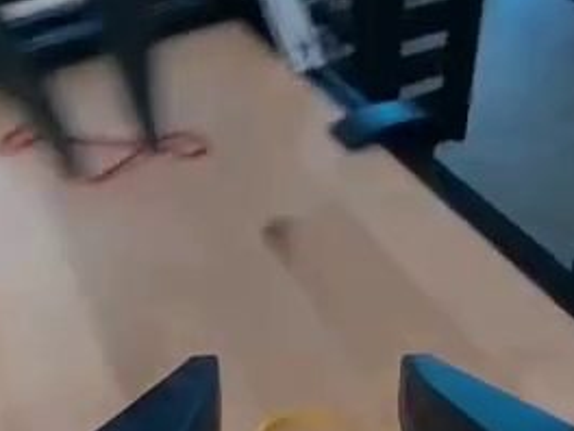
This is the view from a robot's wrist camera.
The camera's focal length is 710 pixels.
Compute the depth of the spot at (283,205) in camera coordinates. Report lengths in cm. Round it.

37 centimetres, roughly.

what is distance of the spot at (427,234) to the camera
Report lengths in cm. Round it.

I'd say 35 centimetres.

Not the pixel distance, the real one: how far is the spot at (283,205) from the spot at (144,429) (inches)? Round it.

Approximately 12 inches.

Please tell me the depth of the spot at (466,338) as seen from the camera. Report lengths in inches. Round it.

I'd say 11 inches.

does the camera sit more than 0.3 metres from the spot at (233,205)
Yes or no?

Yes

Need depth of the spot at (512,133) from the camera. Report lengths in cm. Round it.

Depth: 187 centimetres.

